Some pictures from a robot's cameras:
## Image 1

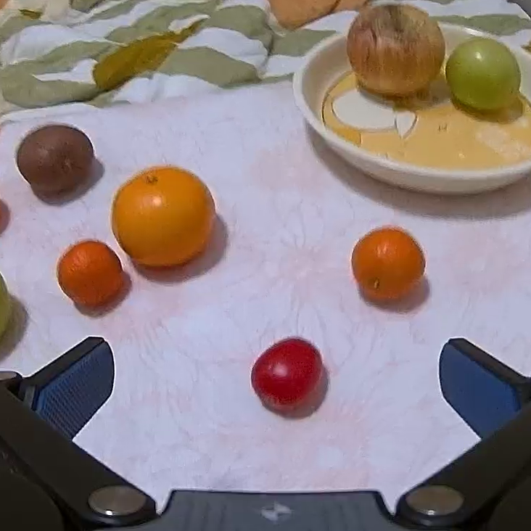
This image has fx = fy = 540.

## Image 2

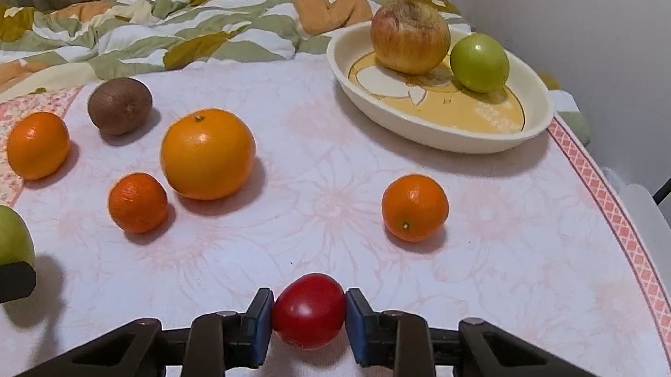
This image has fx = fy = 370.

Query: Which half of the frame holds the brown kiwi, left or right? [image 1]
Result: left
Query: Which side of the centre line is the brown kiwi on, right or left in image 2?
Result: left
